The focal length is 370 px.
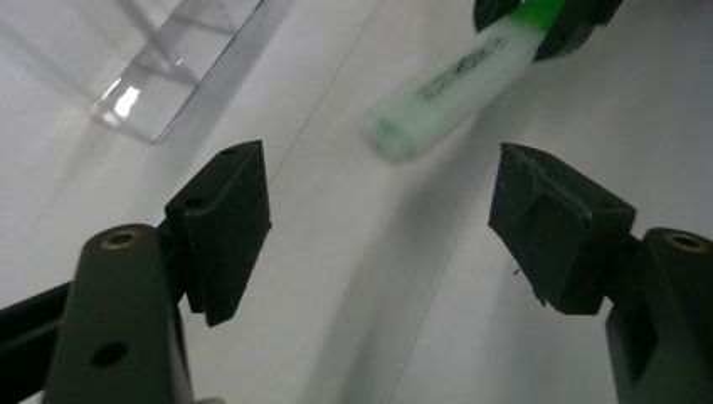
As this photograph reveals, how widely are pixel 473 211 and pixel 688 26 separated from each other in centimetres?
14.8

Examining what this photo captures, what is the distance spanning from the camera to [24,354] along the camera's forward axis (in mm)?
62

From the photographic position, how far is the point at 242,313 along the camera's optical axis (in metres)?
0.160

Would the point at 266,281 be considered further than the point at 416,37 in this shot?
No

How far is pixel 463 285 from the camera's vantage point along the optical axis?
0.491 feet

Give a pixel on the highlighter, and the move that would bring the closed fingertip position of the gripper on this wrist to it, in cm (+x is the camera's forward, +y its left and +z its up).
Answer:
(454, 79), offset (1.7, -2.5, 5.1)

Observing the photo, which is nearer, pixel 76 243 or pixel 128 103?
pixel 76 243

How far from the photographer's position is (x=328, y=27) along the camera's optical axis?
0.704 ft

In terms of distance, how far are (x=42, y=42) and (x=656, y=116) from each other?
0.373 metres

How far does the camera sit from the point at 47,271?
0.596 feet

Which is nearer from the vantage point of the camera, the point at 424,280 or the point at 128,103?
the point at 424,280

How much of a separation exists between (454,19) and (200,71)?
15.0 cm

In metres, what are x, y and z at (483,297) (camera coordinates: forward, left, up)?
(0.147, -0.051, -0.038)

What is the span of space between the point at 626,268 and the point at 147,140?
221mm

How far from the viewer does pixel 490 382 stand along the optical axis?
13.5cm

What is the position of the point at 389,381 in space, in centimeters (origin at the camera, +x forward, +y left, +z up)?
(14.0, -1.3, -6.9)

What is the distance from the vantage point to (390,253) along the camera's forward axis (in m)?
0.159

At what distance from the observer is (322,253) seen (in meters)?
0.164
